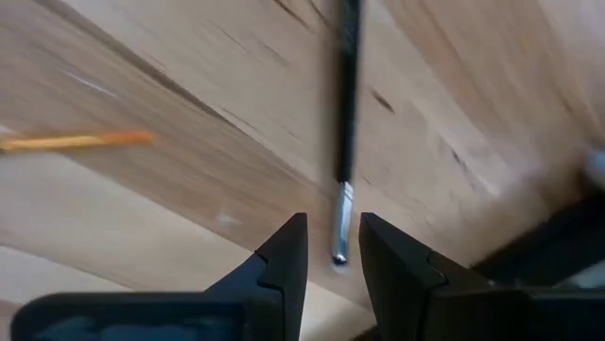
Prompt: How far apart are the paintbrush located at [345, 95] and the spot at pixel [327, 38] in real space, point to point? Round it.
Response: 2 centimetres.

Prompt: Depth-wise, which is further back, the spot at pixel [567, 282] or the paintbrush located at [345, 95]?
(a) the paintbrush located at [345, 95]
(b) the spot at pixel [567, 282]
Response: b

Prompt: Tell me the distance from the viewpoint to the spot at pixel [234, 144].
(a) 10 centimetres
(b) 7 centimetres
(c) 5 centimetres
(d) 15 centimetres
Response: a

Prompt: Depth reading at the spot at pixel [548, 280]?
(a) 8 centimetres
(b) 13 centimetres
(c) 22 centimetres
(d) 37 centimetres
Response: b

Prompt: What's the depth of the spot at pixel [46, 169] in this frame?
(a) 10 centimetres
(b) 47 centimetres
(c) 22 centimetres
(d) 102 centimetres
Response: a

